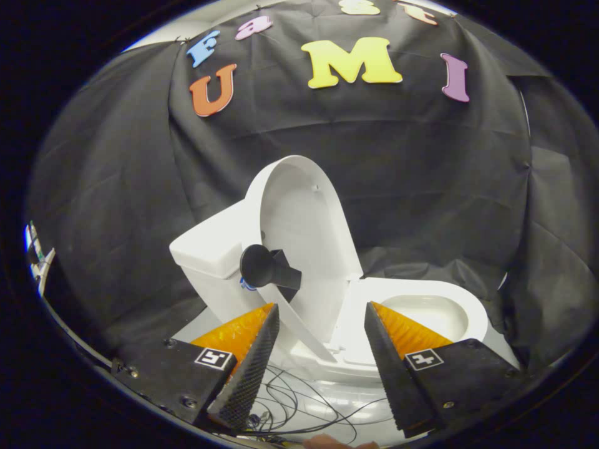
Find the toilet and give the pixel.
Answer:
(420,318)

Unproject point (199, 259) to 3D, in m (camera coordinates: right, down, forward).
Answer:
(-0.131, 0.050, 0.234)

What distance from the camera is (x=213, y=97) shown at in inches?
31.52

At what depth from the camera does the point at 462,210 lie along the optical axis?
29.54 inches

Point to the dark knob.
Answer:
[267,269]

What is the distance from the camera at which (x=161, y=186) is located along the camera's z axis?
0.956 meters

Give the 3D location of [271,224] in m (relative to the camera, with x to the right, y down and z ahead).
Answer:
(-0.044, -0.001, 0.305)

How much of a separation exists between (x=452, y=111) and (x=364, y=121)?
419 millimetres

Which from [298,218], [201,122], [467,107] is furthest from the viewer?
[201,122]

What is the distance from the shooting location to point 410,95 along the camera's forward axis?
56.3cm

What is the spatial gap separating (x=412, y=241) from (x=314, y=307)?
824mm

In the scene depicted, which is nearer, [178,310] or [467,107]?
[467,107]

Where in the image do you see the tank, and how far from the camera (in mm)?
(212, 249), 230 mm

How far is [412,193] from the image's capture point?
82.9 cm

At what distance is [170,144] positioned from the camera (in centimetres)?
94.2

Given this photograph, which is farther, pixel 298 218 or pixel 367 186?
pixel 367 186

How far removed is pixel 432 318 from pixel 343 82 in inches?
40.76

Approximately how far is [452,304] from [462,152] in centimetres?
74.8

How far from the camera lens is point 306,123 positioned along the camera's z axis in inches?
31.40

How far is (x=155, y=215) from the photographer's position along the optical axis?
94.3cm
